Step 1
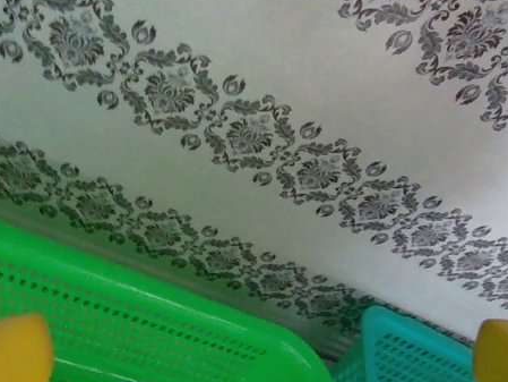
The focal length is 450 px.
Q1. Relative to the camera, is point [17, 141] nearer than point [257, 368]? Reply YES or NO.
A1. YES

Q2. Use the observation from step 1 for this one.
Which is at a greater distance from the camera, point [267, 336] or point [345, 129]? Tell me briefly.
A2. Point [267, 336] is further.

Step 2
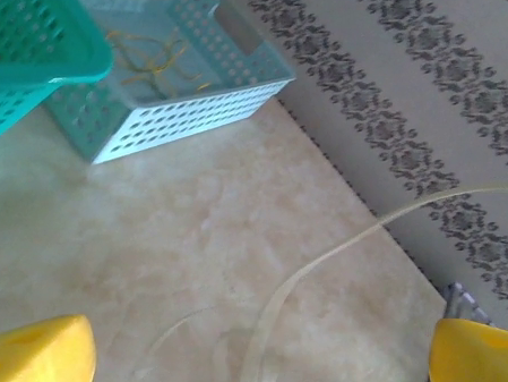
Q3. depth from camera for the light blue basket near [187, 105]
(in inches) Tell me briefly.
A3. 14.9 inches.

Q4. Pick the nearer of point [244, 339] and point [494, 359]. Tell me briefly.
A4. That's point [494, 359].

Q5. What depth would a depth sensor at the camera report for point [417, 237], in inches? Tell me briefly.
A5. Roughly 27.7 inches from the viewpoint.

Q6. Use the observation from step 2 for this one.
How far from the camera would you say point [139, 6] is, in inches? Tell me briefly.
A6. Around 21.8 inches.

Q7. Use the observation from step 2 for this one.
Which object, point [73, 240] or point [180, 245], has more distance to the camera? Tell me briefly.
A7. Point [180, 245] sits farther back.

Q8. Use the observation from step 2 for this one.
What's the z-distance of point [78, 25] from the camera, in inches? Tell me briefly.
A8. Around 11.6 inches.

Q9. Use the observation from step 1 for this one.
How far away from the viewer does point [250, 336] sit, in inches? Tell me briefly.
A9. I'd estimate 13.5 inches.

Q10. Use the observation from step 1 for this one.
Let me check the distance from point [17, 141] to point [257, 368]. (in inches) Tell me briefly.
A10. Looks like 9.9 inches.

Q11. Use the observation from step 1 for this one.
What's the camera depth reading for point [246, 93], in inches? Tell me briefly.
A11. Around 10.7 inches.

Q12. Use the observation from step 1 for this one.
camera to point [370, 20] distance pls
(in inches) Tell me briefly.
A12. Approximately 9.2 inches.

